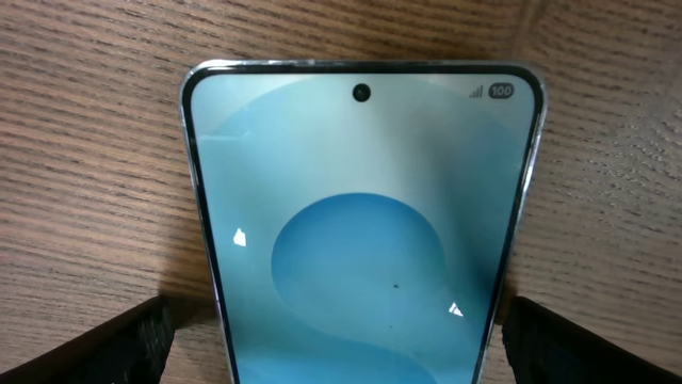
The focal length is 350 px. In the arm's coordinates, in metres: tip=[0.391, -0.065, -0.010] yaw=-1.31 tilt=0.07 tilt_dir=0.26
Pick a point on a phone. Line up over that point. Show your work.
Phone: at (363, 159)
Going straight down, the gripper lands at: (337, 315)
Gap right in the picture: about 0.005 m
Gap up in the picture: about 0.046 m
Picture right, in the arm's axes = (cos(yaw), sin(yaw)) = (cos(-1.31), sin(-1.31)) = (0.258, -0.966)
Picture up, in the arm's axes = (-sin(yaw), cos(yaw)) = (0.966, 0.258)
Move = gap right * picture right + gap up * picture up = 0.005 * (0.258, -0.966) + 0.046 * (0.966, 0.258) = (0.046, 0.007) m
New position = tip + move = (0.391, -0.065) + (0.046, 0.007) = (0.437, -0.058) m
Distance to move = sqrt(0.046^2 + 0.007^2) = 0.047 m
Lined up before the move (within 0.02 m)? 0.047 >= 0.02, so no
